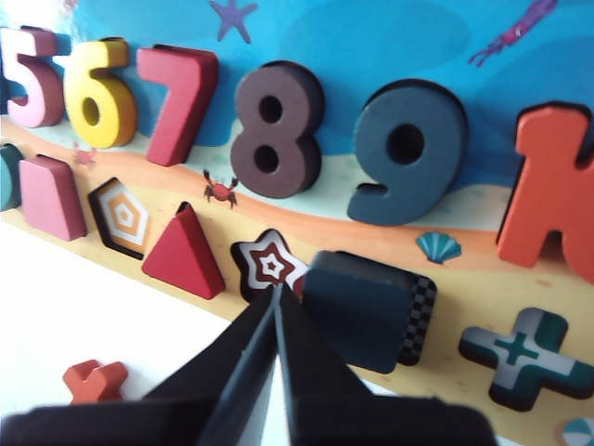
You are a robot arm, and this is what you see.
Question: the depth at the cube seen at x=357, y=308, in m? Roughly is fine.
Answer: 0.13 meters

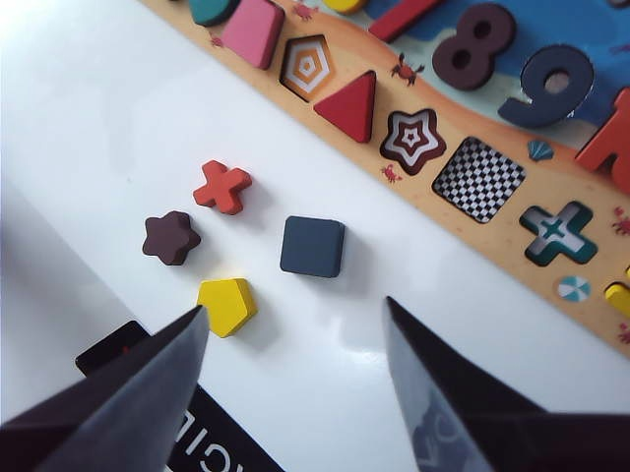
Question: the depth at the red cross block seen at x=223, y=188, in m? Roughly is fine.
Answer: 0.27 meters

